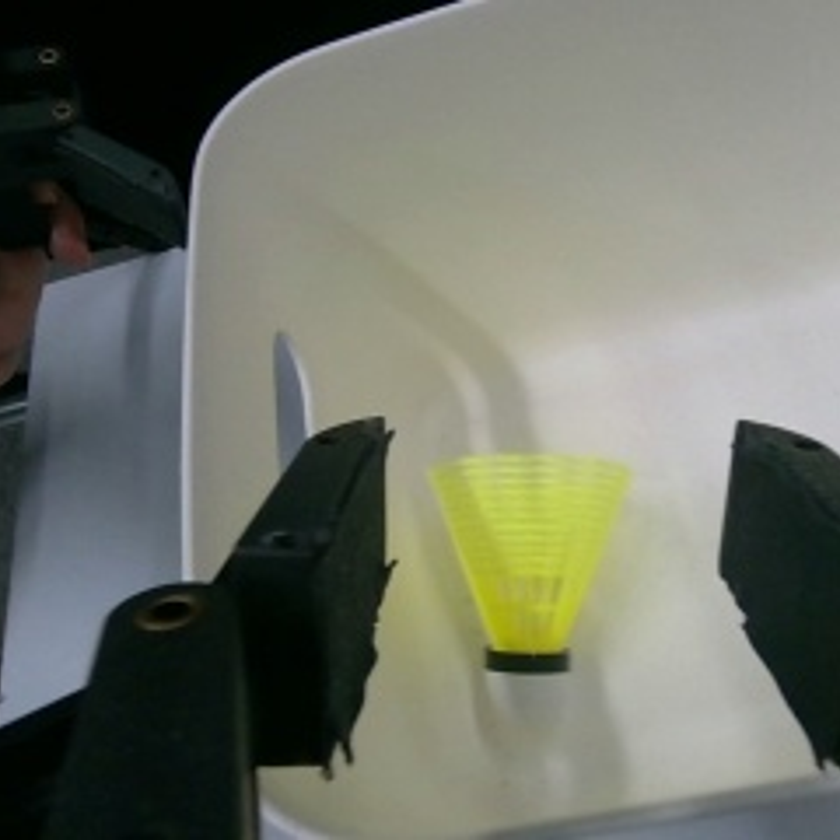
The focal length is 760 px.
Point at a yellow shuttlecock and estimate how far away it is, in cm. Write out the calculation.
Location: (530, 505)
Edges: (530, 456), (530, 670)
Size in pixels = 670 − 456 = 214 px
Physical size ≈ 6.3 cm
Depth = focal length × physical size / size in pixels = 760 × 6.3 / 214 = 22.4 cm
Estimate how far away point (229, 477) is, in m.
0.146
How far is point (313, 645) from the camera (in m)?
0.074
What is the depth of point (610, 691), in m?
0.242
